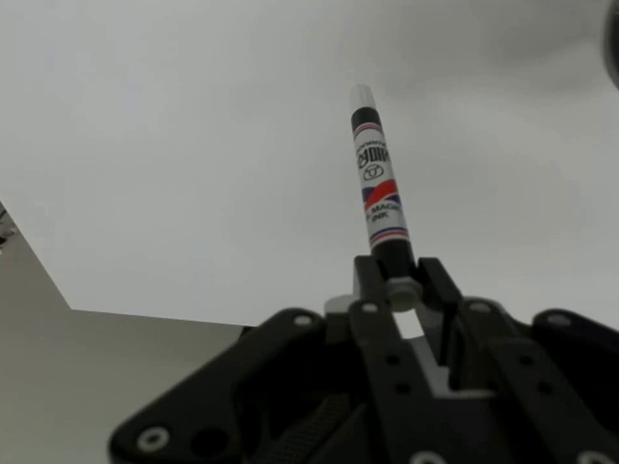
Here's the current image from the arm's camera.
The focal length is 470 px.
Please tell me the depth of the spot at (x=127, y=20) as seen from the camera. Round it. Roughly 40 cm
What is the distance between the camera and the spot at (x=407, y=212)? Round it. Roughly 45 cm
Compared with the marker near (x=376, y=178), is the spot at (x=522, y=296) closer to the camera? No
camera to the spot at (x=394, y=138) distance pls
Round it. Roughly 40 cm
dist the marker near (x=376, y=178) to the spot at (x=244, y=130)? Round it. Roughly 25 cm
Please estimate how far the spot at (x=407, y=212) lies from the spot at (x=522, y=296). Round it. Roughly 15 cm
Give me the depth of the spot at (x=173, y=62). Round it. Roughly 41 cm
